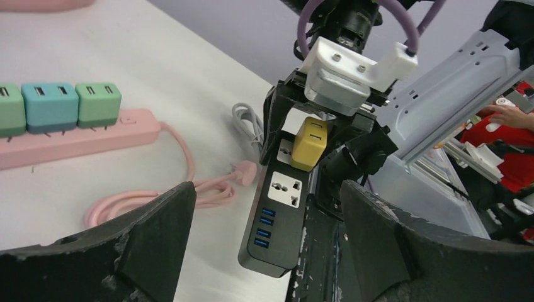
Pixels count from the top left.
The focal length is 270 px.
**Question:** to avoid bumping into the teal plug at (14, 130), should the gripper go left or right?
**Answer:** Right.

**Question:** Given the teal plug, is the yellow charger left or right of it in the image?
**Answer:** Right.

